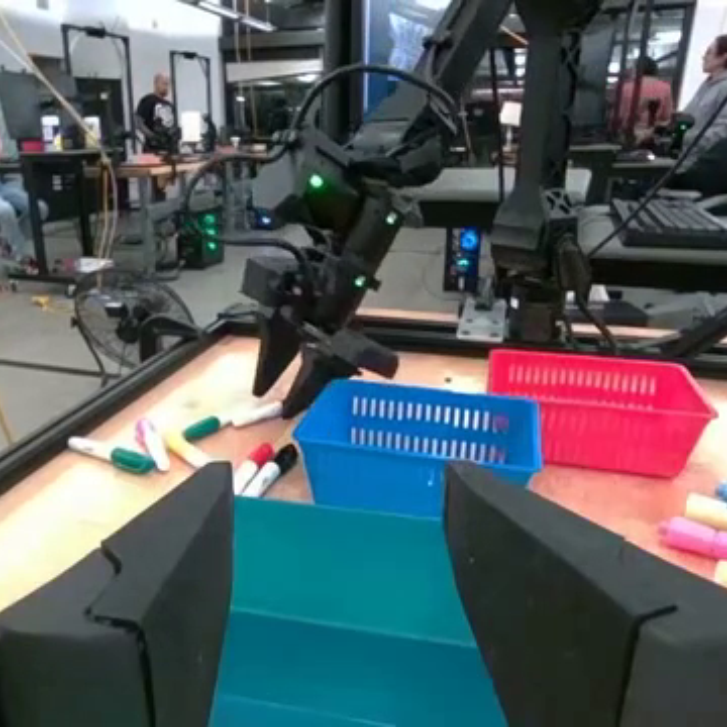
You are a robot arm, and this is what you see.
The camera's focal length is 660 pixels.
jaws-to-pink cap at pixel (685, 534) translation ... 23.8 cm right, 17.0 cm down, 23.7 cm forward
